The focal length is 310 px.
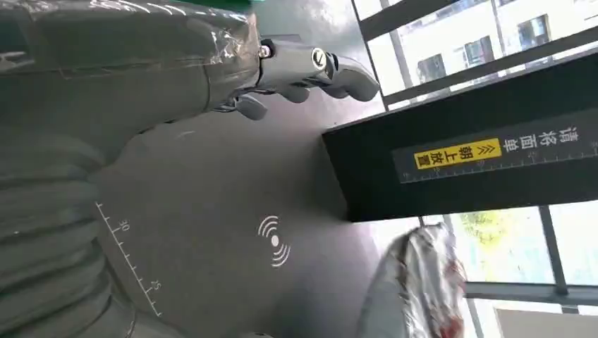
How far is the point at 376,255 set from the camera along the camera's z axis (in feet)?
1.429

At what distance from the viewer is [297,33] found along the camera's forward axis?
15.02 inches
